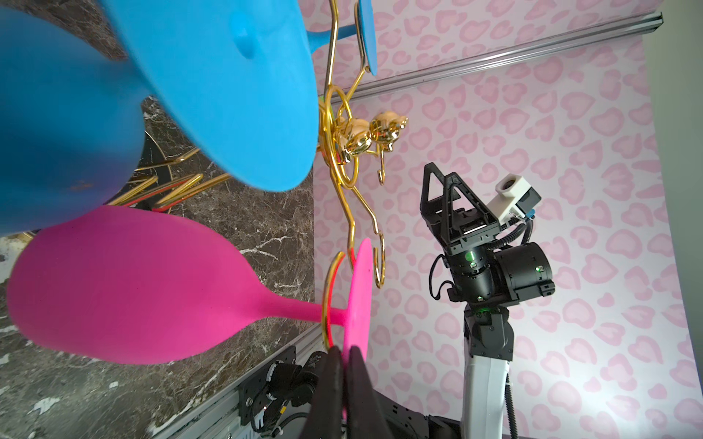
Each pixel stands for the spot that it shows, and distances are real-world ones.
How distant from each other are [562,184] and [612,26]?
39.6 centimetres

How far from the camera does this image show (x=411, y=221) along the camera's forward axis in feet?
2.640

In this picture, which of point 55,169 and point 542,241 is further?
point 542,241

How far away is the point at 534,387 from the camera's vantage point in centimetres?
66.2

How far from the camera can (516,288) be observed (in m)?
0.367

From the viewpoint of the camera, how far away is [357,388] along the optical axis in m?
0.071

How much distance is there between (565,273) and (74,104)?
930mm

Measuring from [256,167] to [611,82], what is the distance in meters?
1.019

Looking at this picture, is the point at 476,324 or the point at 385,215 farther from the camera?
the point at 385,215

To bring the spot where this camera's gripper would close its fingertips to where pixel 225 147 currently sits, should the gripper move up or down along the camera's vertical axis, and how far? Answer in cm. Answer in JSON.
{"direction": "up", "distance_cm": 6.5}

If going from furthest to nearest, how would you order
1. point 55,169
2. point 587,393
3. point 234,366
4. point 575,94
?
point 575,94 > point 587,393 > point 234,366 > point 55,169

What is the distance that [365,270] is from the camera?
123mm

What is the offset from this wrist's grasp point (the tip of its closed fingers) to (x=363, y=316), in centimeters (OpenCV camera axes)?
(1.1, -0.6, 2.9)

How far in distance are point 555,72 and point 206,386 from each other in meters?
1.095

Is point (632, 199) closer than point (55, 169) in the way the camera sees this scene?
No

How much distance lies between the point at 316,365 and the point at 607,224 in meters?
0.815

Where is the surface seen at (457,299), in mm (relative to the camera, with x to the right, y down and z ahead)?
(190, 123, 405)

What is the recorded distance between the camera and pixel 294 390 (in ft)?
1.545

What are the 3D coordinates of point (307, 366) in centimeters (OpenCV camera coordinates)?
(-6.8, 27.1, 48.3)

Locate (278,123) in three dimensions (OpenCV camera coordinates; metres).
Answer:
(-0.020, -0.028, 0.076)

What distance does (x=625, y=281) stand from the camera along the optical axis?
2.065ft

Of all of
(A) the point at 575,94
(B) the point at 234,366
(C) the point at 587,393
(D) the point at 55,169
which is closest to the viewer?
(D) the point at 55,169

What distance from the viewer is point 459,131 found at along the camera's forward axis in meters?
0.777

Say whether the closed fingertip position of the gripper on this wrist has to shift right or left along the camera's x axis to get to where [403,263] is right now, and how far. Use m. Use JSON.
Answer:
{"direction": "right", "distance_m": 0.201}

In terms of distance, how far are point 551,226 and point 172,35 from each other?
89.5cm

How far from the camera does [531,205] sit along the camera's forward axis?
345 millimetres

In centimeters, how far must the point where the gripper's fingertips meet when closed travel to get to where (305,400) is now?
46.5
